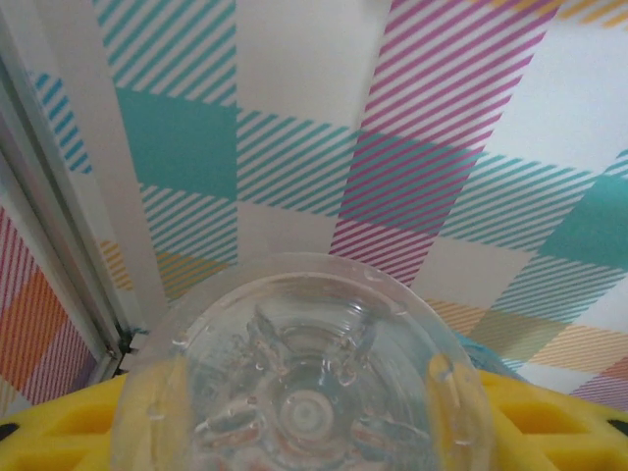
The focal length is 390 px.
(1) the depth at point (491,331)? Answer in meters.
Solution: around 0.423 meters
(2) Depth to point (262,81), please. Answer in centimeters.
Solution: around 25.3 centimeters
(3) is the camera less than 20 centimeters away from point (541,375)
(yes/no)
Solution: no
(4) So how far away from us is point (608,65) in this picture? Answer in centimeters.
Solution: around 22.0 centimeters
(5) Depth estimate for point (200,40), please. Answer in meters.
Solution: around 0.238 meters
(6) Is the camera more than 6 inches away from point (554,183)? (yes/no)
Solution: yes
